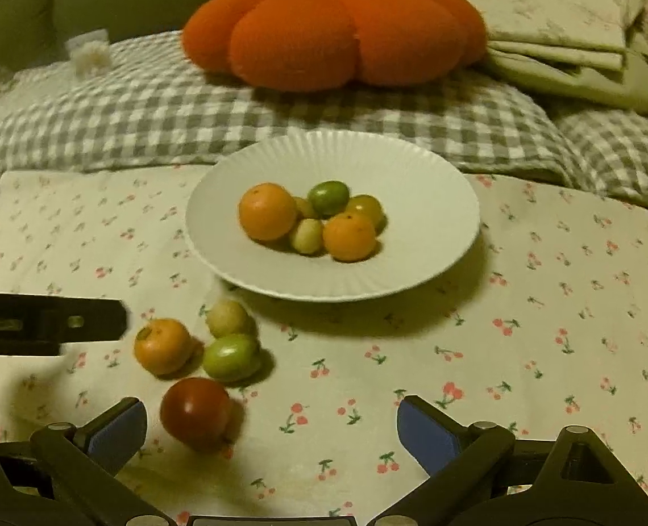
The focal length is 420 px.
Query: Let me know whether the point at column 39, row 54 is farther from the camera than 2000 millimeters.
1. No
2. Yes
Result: 1
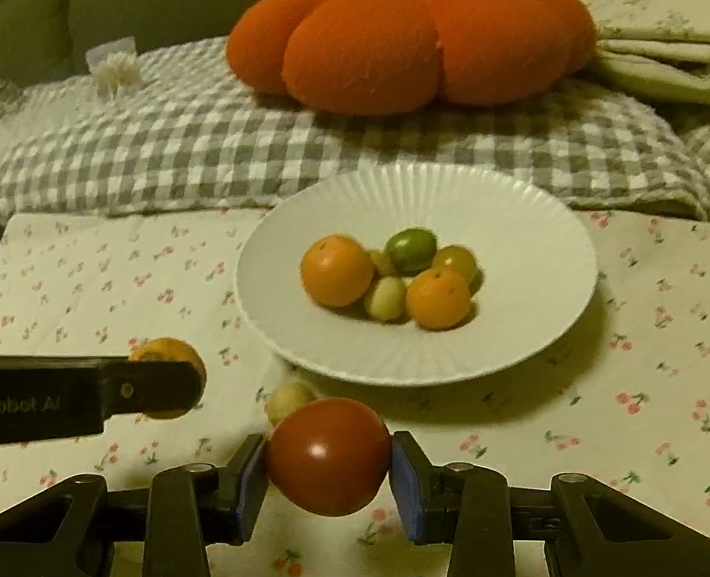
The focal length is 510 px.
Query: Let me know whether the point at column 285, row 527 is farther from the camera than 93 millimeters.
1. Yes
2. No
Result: 1
